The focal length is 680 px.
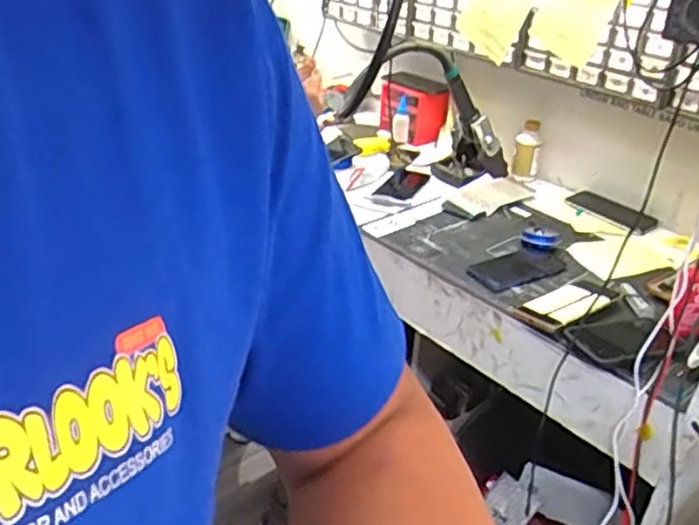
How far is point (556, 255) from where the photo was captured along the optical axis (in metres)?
1.076

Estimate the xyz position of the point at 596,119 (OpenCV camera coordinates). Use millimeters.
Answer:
(433, -251, 1200)

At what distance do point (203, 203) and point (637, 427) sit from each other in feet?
2.621

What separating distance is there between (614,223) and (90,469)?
109.7cm

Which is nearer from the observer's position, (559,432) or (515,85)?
(559,432)

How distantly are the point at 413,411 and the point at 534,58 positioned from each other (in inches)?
35.70

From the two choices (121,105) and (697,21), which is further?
(697,21)

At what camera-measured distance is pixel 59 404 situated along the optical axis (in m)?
0.150

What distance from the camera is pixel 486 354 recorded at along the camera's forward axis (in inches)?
39.10

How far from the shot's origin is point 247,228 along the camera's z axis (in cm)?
21.5

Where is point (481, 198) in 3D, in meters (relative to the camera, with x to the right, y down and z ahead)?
(0.233, -0.113, 1.206)

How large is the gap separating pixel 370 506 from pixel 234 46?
0.616ft

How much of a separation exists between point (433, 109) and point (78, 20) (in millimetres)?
1224

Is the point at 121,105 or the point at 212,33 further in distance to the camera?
the point at 212,33

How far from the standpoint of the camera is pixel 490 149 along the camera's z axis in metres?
1.246

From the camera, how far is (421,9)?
1.231 meters

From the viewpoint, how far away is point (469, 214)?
115.7 centimetres

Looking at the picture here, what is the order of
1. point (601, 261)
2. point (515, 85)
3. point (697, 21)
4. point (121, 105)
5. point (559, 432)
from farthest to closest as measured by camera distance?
point (515, 85), point (601, 261), point (559, 432), point (697, 21), point (121, 105)

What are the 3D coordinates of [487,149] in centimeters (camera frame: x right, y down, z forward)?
(25.1, -20.5, 124.5)

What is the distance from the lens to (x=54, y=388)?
0.148 meters

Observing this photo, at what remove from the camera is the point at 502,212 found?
1180 mm

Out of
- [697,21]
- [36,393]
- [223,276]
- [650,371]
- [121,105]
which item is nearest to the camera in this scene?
[36,393]
